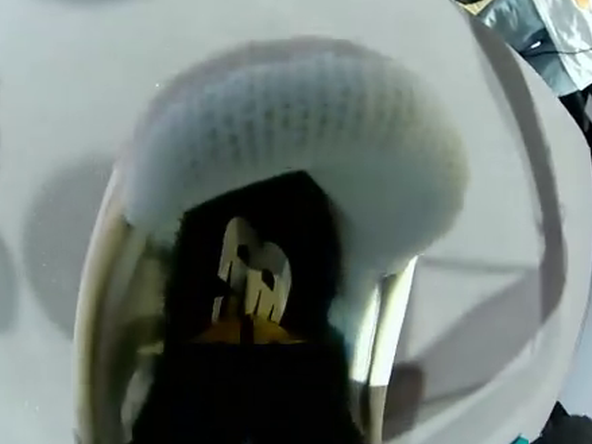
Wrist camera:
**Give me the depth of the point at (35, 266).
a) 4.1 in
b) 0.8 in
c) 8.9 in
d) 1.9 in**
a

**Kindly provide the distance between the point at (35, 266) and the point at (78, 166).
a) 0.5 in
b) 2.4 in
c) 1.1 in
d) 5.2 in**
b

**How far from the camera would you say the point at (445, 294) is?
a) 7.2 in
b) 3.4 in**
a

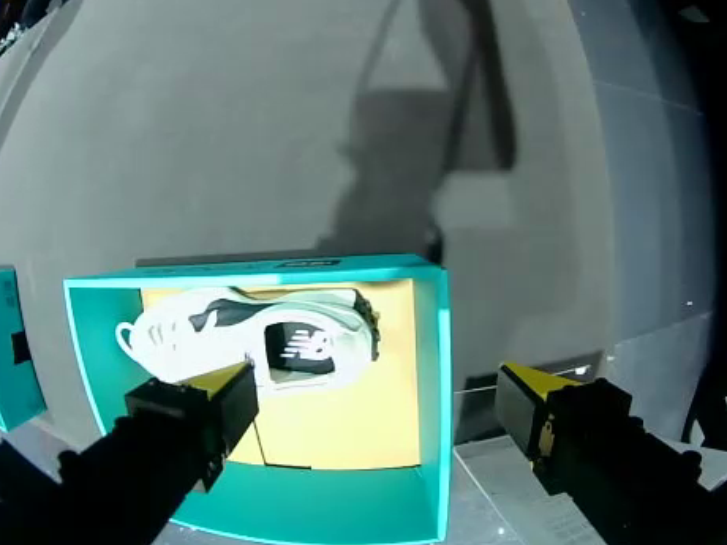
**Give me the depth of the point at (617, 48).
a) 170.4 in
b) 78.9 in
c) 16.9 in
d) 36.5 in**
d

**Kindly provide the distance between the point at (629, 264) and the point at (438, 191).
a) 93.7 in
b) 45.5 in**
b

**How far from the camera would you say the point at (438, 191) is?
a) 6.0 in
b) 14.3 in
c) 9.3 in**
b

